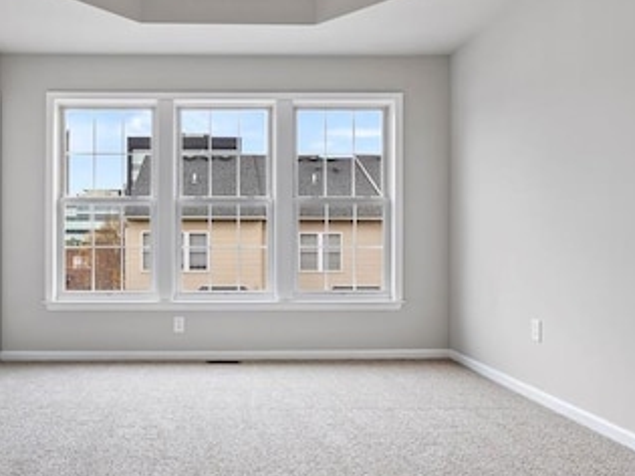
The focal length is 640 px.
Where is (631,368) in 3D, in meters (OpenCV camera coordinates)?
(1.30, 0.55, 2.93)

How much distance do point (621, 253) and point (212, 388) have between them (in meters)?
2.23

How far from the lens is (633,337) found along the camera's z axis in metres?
2.92

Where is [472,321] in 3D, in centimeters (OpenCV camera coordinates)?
(103, 58, 461)

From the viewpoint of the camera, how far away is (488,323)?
4360mm

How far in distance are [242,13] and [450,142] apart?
1.86 m

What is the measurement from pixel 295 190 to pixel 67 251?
70.6 inches

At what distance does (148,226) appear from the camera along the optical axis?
15.6ft

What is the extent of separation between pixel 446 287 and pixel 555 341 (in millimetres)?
1483

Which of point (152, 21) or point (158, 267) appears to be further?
point (158, 267)

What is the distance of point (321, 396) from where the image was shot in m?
3.65

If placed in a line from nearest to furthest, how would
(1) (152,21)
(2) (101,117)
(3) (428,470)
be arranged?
(3) (428,470) → (1) (152,21) → (2) (101,117)

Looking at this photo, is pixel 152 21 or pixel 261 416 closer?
pixel 261 416

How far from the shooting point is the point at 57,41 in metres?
4.17

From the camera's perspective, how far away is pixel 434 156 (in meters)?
4.97

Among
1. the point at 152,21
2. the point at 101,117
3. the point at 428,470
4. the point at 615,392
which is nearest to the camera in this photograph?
the point at 428,470

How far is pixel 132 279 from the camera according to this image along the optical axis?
15.5 feet

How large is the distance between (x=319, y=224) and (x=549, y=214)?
71.9 inches

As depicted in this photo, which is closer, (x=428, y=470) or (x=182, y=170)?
(x=428, y=470)

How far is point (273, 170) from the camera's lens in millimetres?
4874

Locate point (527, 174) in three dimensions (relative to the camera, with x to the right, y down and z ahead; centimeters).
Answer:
(115, -36, 382)

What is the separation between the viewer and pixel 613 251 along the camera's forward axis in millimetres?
3047

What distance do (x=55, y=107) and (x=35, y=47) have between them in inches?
17.8
